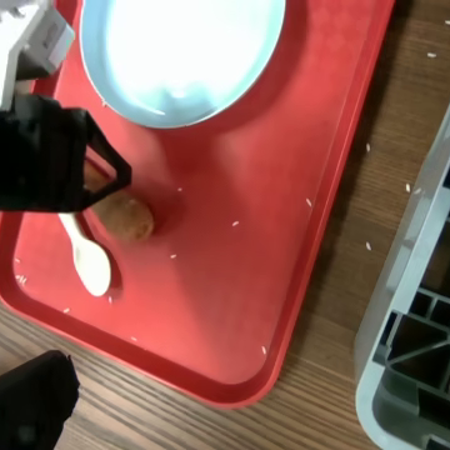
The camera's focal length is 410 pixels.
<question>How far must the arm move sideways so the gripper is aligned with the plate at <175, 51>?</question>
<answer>7.6 cm left</answer>
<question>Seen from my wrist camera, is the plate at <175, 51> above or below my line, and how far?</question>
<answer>6.2 cm up</answer>
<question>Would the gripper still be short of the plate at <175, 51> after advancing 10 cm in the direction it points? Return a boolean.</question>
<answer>True</answer>
